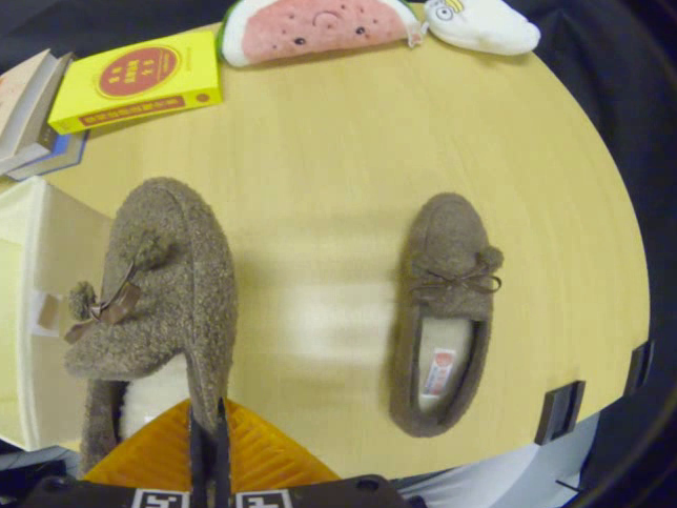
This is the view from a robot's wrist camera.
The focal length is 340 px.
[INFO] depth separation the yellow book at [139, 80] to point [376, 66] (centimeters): 7
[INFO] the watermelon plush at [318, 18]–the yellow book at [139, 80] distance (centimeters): 27
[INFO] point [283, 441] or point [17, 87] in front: point [283, 441]
